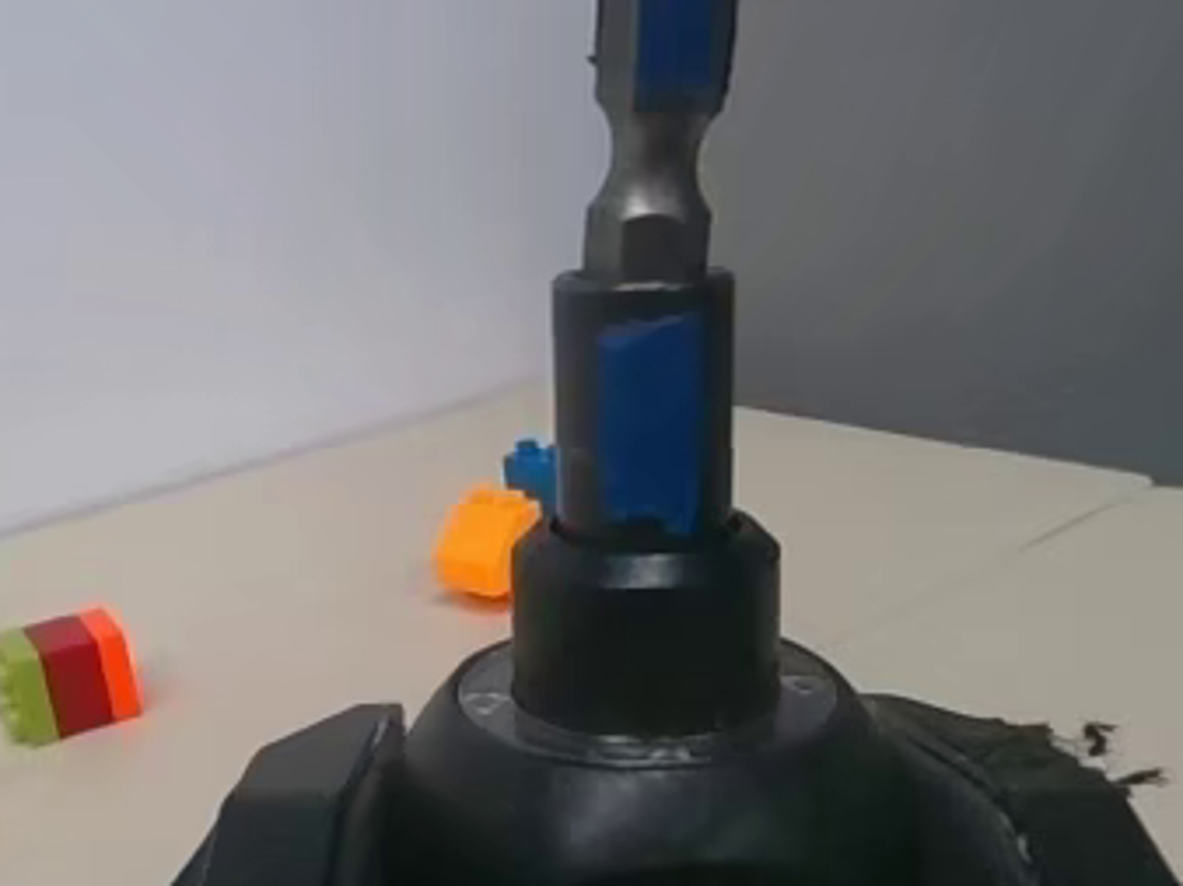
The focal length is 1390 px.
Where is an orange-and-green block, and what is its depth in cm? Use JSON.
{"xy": [61, 670], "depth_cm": 43.9}
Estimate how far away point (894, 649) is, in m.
0.454
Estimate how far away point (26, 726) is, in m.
0.440
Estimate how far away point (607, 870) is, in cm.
7.6
